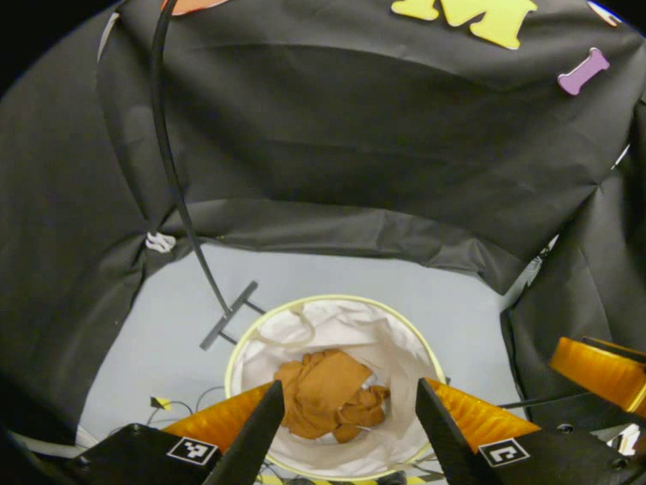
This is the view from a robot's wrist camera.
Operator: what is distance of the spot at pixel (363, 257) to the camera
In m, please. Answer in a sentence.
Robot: Along the camera's viewing axis, the spot at pixel (363, 257) is 1.137 meters out.
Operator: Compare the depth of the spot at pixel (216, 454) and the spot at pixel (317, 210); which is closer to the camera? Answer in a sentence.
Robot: Weighing the spot at pixel (216, 454) against the spot at pixel (317, 210) for camera distance, the nearer is the spot at pixel (216, 454).
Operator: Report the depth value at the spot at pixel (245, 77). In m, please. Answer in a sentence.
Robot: From the look of it, the spot at pixel (245, 77) is 0.552 meters from the camera.
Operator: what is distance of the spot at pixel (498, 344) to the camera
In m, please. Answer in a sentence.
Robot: The distance between the lens and the spot at pixel (498, 344) is 0.869 meters.
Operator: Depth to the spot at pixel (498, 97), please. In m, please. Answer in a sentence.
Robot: The spot at pixel (498, 97) appears at a camera distance of 0.500 meters.
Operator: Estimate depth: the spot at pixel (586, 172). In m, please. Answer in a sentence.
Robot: Along the camera's viewing axis, the spot at pixel (586, 172) is 0.544 meters out.
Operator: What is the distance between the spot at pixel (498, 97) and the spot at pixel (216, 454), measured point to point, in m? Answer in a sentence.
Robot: The Euclidean distance from the spot at pixel (498, 97) to the spot at pixel (216, 454) measures 0.819 meters.
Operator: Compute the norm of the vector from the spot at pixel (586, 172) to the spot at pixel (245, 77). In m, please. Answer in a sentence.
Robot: The distance from the spot at pixel (586, 172) to the spot at pixel (245, 77) is 1.037 meters.
